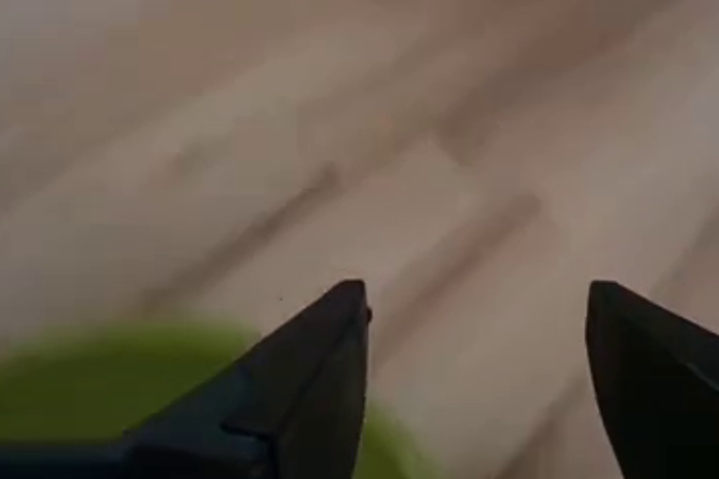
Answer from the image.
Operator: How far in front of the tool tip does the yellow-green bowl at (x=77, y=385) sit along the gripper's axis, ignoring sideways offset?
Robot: Roughly 2.2 in.
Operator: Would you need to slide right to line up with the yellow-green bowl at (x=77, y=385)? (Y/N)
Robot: N
